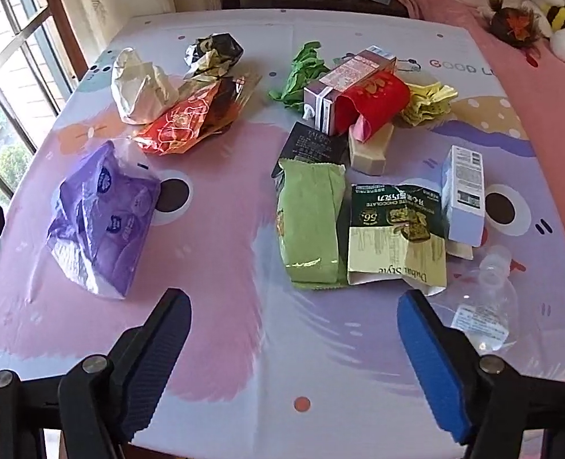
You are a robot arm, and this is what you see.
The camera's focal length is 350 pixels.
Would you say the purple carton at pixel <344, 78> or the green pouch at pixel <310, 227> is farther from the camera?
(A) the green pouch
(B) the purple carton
(B)
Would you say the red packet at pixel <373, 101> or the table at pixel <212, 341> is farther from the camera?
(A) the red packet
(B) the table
(A)
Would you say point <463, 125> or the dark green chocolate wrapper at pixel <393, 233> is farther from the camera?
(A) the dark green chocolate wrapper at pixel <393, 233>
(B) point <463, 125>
(B)
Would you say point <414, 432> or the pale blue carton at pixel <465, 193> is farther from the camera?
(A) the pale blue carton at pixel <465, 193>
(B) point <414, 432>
(A)
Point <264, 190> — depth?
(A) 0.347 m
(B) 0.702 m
(A)
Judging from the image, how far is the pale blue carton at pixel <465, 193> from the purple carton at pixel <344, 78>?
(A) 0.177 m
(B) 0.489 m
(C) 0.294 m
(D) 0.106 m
(A)
